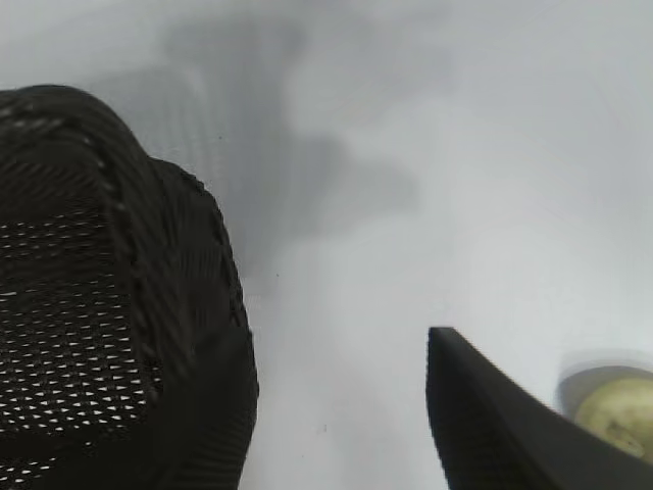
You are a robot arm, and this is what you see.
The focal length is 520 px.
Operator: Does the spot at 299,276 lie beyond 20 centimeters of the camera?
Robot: Yes.
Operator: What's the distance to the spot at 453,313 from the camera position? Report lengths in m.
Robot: 0.308 meters.
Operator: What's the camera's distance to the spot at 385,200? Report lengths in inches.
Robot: 12.8 inches.
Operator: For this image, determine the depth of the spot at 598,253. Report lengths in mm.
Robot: 292 millimeters.
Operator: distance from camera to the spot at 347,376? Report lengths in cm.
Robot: 32.0 centimeters.
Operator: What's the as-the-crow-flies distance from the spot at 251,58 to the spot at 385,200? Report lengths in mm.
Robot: 136 millimeters.
